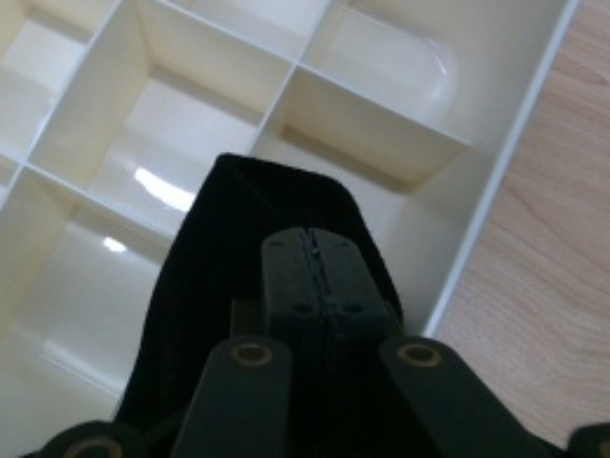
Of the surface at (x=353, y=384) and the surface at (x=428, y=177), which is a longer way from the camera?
the surface at (x=428, y=177)
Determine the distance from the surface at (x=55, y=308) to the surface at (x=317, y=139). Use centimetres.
11.7 centimetres
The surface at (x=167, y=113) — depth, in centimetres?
19.7 centimetres
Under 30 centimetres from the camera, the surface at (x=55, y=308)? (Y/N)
Y
